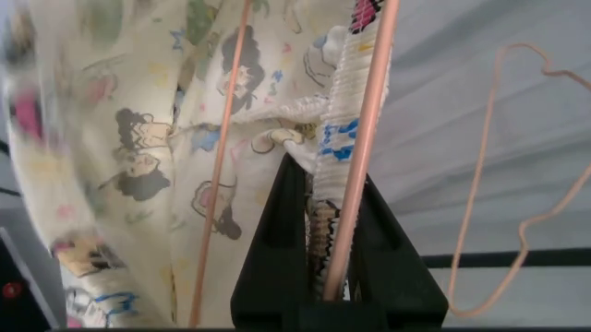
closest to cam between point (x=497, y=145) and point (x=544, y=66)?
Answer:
point (x=544, y=66)
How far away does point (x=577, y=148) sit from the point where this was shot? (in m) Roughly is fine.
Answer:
0.78
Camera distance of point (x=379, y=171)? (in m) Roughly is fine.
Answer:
1.28
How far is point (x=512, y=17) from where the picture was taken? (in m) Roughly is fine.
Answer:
0.83
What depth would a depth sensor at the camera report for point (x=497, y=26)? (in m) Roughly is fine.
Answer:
0.86
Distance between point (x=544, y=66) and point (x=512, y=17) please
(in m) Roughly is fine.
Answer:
0.17
